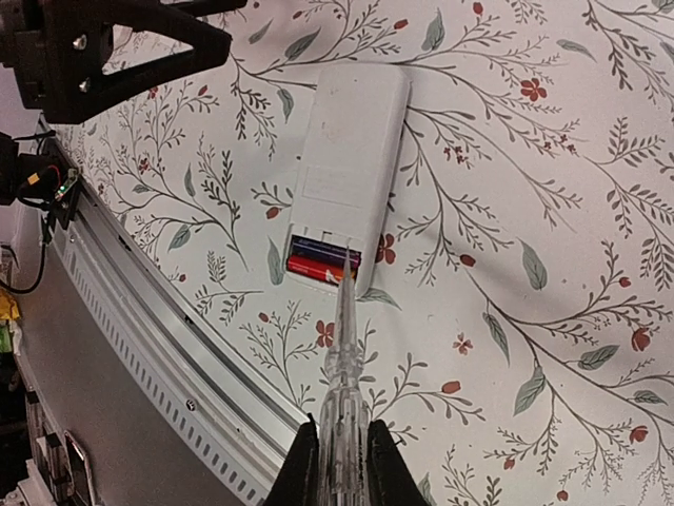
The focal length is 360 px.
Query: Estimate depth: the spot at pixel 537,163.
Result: 0.161 m
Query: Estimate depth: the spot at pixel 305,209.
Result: 0.201 m
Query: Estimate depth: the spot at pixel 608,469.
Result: 0.138 m
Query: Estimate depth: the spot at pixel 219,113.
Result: 0.255 m
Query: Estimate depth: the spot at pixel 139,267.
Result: 0.302 m
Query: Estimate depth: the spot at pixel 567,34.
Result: 0.147 m
